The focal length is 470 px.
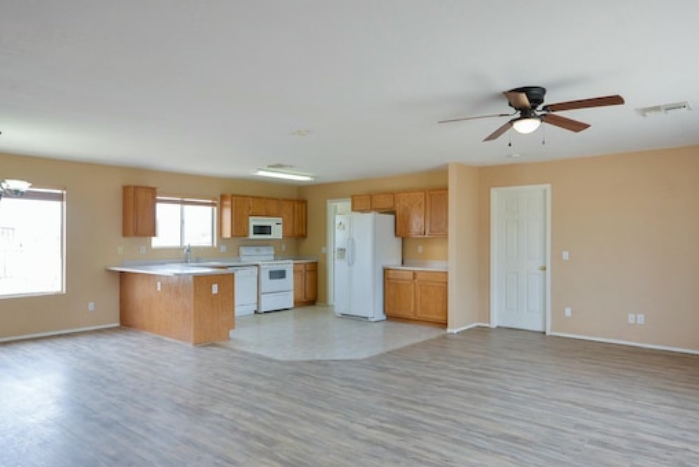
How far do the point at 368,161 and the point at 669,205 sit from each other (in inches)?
152

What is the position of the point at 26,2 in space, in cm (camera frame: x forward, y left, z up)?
(223, 152, 109)

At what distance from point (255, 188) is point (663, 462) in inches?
306

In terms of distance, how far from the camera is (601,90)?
3.49m

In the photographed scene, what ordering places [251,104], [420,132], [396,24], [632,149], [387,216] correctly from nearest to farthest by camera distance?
[396,24], [251,104], [420,132], [632,149], [387,216]

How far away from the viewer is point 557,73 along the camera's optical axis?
124 inches

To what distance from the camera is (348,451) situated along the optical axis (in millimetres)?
3013

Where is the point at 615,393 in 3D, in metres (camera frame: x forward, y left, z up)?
(4.10, -2.36, -1.42)

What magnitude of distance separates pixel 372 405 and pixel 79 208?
531 centimetres

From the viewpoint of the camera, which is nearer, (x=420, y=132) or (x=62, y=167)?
(x=420, y=132)

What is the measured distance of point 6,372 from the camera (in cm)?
472

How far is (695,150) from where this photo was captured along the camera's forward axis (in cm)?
553

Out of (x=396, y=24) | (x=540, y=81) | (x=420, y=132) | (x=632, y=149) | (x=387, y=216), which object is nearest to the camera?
(x=396, y=24)

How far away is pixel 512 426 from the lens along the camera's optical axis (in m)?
3.40

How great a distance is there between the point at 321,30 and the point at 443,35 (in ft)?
2.21

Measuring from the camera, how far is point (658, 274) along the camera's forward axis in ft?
18.9

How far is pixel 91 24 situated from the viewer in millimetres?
2461

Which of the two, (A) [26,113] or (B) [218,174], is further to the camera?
(B) [218,174]

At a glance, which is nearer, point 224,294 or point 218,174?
point 224,294

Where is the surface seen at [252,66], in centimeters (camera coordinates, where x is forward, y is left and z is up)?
(307, 63, 109)

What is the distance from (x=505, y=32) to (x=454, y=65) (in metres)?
0.50

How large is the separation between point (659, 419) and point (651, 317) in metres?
2.74

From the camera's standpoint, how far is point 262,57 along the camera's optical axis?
9.53 feet
